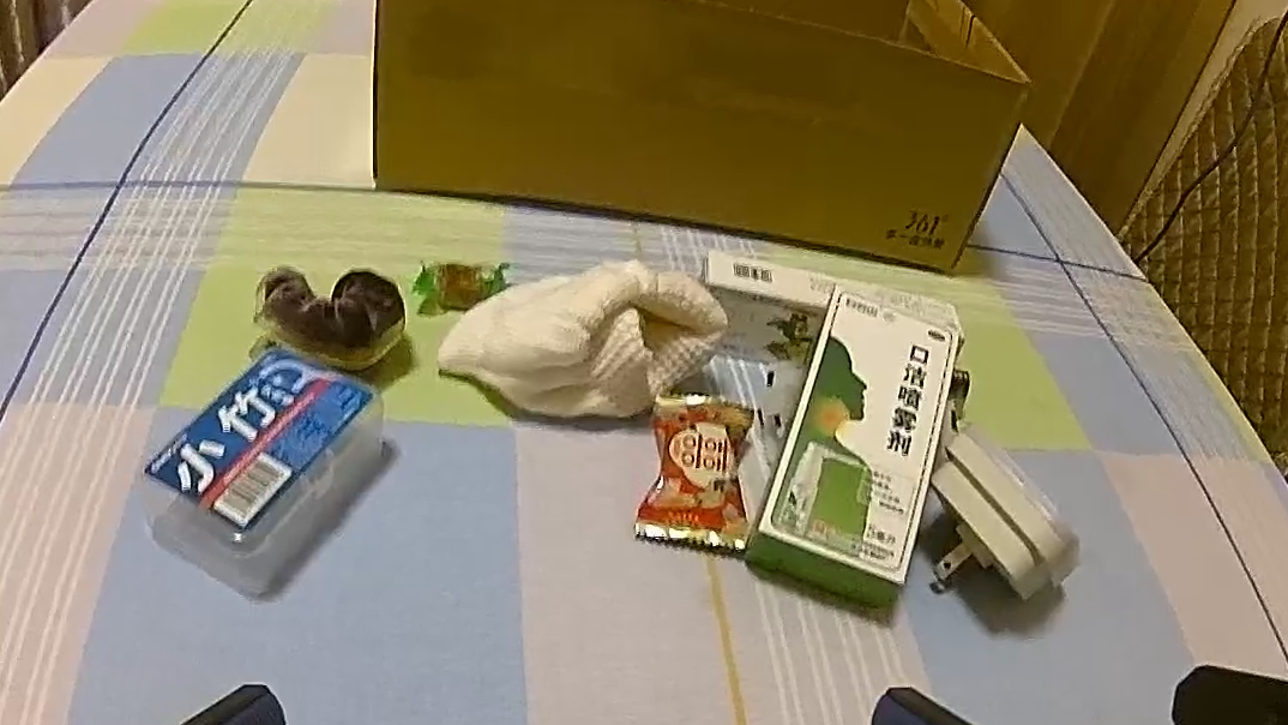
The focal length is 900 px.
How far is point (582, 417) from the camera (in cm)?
36.5
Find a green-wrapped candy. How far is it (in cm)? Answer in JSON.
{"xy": [461, 283], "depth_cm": 39.3}
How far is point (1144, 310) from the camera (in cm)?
51.3
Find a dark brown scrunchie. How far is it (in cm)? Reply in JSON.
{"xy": [335, 313], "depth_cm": 33.2}
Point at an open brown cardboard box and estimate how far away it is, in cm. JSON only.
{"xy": [676, 113], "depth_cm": 41.8}
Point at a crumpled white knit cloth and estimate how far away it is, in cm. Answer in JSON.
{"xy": [593, 341], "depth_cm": 33.8}
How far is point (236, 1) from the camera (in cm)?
60.1
